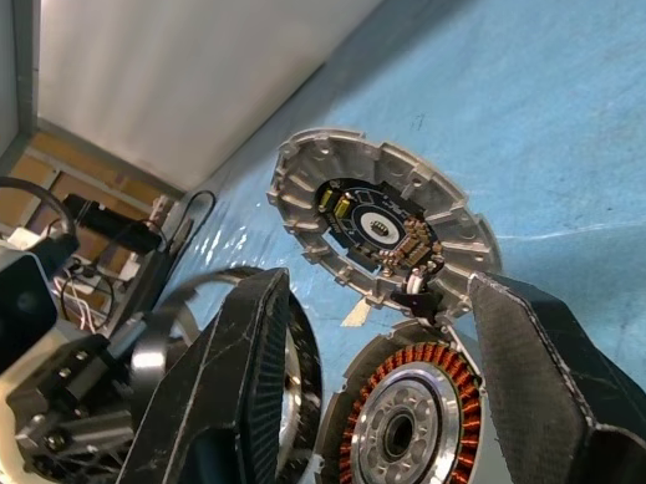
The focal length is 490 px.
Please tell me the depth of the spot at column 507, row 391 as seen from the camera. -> 0.088 m
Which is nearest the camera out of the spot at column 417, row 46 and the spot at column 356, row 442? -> the spot at column 356, row 442
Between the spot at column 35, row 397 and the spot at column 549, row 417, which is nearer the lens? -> the spot at column 549, row 417
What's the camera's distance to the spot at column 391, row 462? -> 0.180 m
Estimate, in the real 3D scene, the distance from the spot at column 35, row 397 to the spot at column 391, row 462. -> 0.136 m
